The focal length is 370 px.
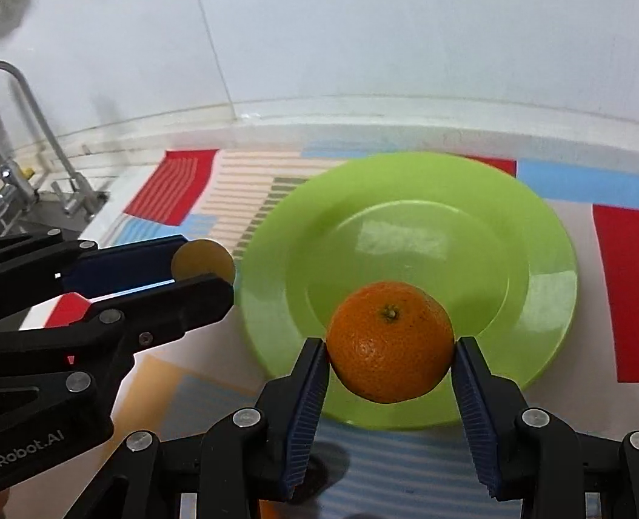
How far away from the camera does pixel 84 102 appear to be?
0.422 m

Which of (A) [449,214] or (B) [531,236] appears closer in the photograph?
(B) [531,236]

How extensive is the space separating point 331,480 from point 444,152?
0.257m

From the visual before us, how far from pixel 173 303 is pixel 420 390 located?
0.271 feet

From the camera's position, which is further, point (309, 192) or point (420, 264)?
point (309, 192)

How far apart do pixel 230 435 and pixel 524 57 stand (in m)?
0.288

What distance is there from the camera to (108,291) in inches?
5.45

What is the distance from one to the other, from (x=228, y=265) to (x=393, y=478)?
0.128 m

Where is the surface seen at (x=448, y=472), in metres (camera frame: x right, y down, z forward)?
(0.059, 0.106, 0.155)

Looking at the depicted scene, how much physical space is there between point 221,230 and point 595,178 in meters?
0.316

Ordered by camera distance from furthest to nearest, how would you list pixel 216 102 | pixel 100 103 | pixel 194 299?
pixel 100 103
pixel 216 102
pixel 194 299

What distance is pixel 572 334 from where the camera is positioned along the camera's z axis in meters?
0.180

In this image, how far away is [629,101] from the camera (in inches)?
7.72

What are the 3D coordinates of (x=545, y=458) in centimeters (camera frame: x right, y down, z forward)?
(4.0, 3.9, 5.3)

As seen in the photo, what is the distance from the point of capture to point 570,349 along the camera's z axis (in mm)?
175

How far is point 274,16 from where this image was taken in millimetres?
262

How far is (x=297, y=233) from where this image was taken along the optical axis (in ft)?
0.881

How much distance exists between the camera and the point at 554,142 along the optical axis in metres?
0.241

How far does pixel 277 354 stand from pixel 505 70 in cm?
25.5

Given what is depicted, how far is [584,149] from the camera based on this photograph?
23.2 centimetres

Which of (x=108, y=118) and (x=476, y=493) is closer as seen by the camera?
(x=476, y=493)

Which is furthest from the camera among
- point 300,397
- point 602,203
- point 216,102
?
point 216,102

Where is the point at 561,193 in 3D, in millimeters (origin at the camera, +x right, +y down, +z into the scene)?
(187, -51, 243)
